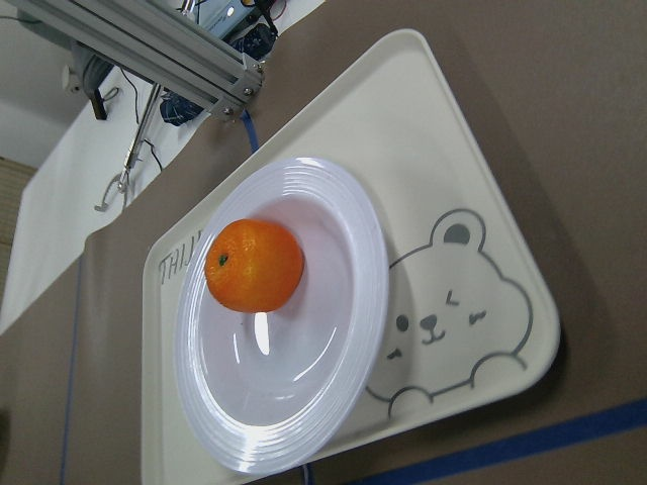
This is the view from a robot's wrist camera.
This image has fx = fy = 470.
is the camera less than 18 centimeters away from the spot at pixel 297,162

No

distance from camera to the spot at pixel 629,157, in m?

0.216

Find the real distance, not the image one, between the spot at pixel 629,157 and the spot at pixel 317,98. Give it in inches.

8.7

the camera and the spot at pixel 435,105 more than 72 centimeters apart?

No

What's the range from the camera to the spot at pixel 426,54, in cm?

30.8

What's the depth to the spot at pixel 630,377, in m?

0.191

